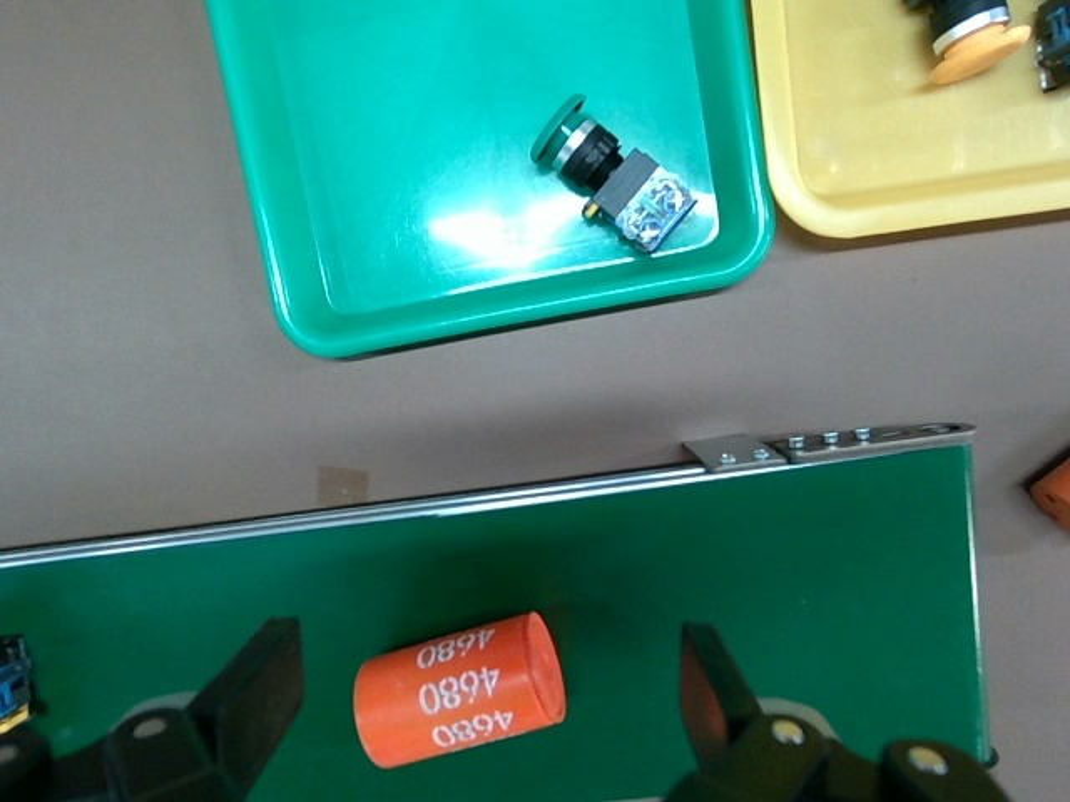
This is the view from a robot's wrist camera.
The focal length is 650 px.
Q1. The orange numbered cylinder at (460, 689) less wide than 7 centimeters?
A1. yes

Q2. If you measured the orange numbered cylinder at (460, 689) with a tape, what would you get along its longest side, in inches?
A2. Maybe 3.4 inches.

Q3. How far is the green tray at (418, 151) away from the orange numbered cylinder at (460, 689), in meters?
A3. They're about 0.261 meters apart.

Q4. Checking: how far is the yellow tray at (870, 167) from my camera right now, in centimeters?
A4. Approximately 32.3 centimeters.

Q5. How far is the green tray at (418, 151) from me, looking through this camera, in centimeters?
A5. Roughly 33.7 centimeters.

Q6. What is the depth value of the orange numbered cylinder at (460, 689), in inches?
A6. Somewhere near 10.0 inches.

